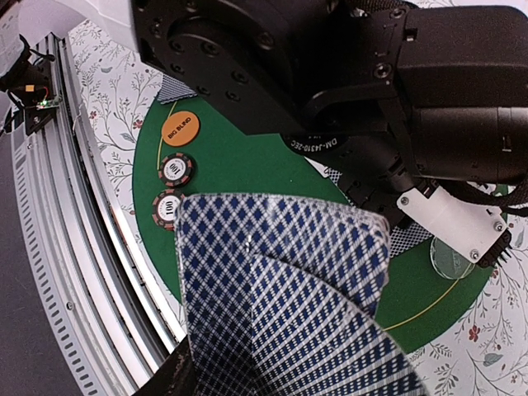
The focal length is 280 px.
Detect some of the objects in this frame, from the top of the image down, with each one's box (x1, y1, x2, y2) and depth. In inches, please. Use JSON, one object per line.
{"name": "green poker mat", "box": [133, 98, 491, 353], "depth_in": 12.2}
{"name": "orange big blind button", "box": [162, 111, 200, 147], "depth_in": 12.7}
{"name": "black poker chip", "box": [158, 153, 195, 187], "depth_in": 11.8}
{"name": "black poker chip", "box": [153, 190, 185, 231], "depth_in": 10.6}

